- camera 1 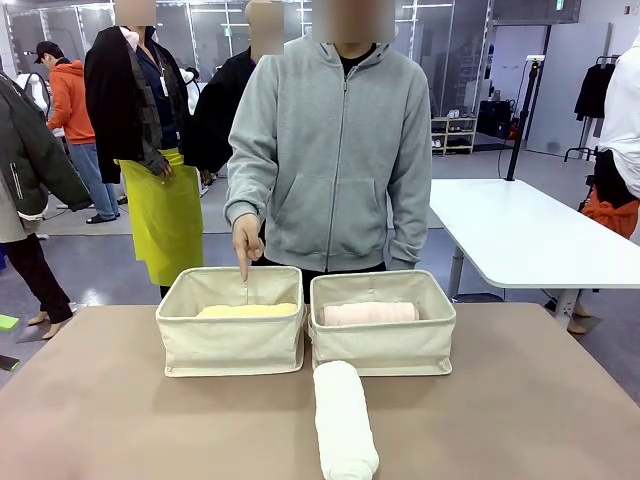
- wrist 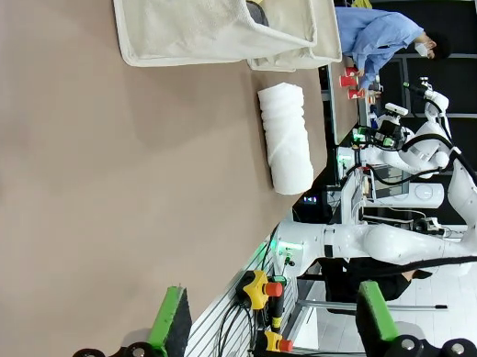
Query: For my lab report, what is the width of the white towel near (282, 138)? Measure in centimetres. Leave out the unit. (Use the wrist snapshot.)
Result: 7.8
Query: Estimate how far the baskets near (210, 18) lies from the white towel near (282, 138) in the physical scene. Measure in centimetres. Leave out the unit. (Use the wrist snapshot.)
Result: 35.4
